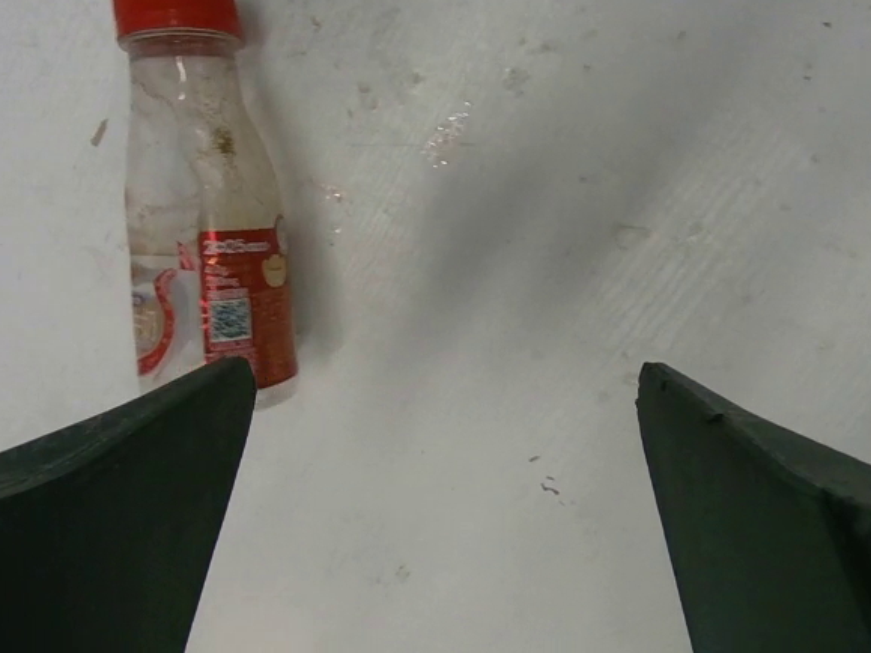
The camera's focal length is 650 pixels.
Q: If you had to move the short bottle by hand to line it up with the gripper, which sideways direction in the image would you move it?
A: right
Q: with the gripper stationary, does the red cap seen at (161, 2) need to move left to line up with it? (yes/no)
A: no
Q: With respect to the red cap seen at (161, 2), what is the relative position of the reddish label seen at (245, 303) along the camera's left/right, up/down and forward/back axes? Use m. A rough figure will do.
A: 0.02 m right / 0.10 m down / 0.01 m forward
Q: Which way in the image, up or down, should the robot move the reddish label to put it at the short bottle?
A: up
